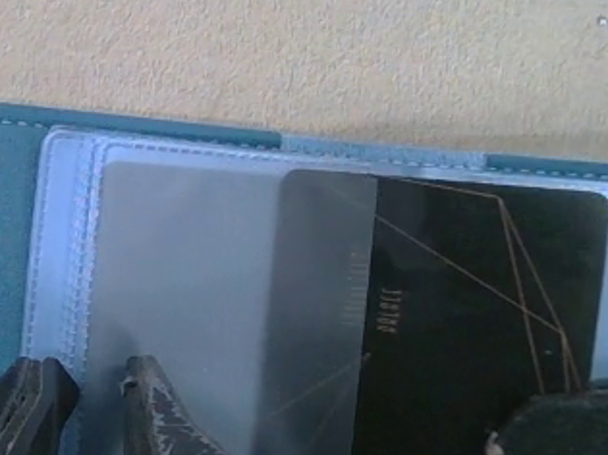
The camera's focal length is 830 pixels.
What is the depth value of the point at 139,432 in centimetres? 10.3 centimeters
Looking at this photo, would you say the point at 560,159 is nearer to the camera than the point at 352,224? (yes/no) no
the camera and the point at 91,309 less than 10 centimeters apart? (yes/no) no
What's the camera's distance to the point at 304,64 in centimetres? 16.9 centimeters
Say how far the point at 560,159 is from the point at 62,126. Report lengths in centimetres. 10.6 centimeters
